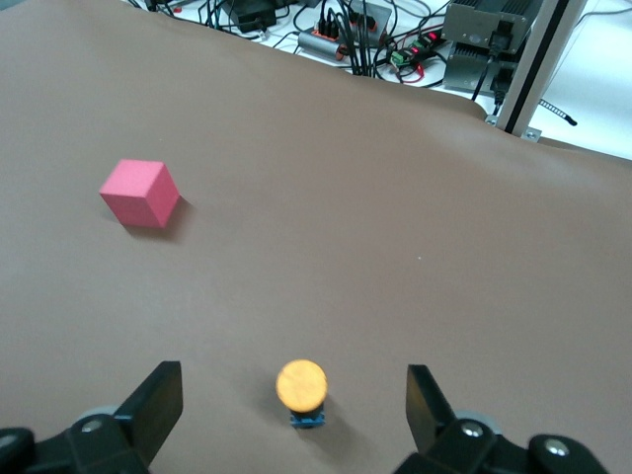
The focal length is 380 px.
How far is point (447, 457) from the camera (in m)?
0.092
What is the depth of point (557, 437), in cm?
9.8
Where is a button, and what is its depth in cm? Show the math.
Pixel: (301, 388)
Endpoints: (276, 394), (327, 394)
Apparent size = 327 − 276 = 51 px
Actual size ≈ 3.8 cm
Distance from the camera = focal length × actual size / apparent size = 380 × 3.8 / 51 = 28.3 cm
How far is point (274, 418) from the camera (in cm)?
34.6
